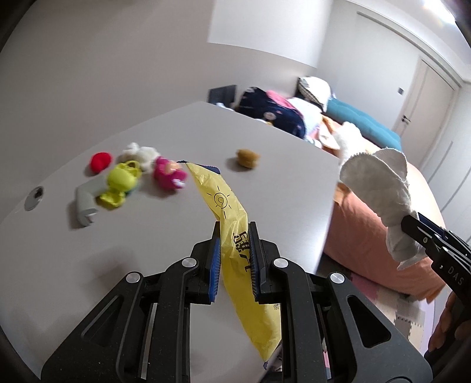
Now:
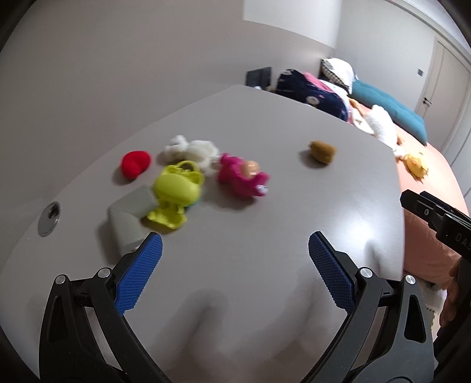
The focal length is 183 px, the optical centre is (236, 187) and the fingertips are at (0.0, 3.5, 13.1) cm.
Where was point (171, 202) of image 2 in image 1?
[117, 189]
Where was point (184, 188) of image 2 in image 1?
[124, 179]
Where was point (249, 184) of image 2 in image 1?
[168, 178]
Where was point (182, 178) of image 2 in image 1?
[125, 171]
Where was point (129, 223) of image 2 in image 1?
[87, 199]
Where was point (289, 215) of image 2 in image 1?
[200, 205]
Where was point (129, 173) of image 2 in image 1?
[95, 168]
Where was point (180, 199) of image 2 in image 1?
[121, 186]
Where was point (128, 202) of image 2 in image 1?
[89, 185]
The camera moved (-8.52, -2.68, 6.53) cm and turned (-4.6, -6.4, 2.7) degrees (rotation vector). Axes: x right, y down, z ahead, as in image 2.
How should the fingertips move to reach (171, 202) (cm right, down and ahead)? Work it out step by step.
Match in image 1: (117, 189)
Lens distortion: too large to triangulate
Depth ~ 18.9 cm
Right of the camera ~ -7.0 cm
Down from the camera ~ 1.6 cm
From the fingertips = (right, down, depth) - fingertips = (-7.0, 1.6, 18.9) - (0.0, 3.5, 13.1) = (-7.0, -1.9, 5.8) cm
Between the fingers? no
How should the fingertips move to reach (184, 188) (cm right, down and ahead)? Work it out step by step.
Match in image 1: (124, 179)
Lens distortion: too large to triangulate
Depth ~ 18.6 cm
Right of the camera ~ -5.5 cm
Down from the camera ~ 0.1 cm
From the fingertips = (right, down, depth) - fingertips = (-5.5, 0.1, 18.6) - (0.0, 3.5, 13.1) = (-5.5, -3.4, 5.5) cm
Between the fingers? no
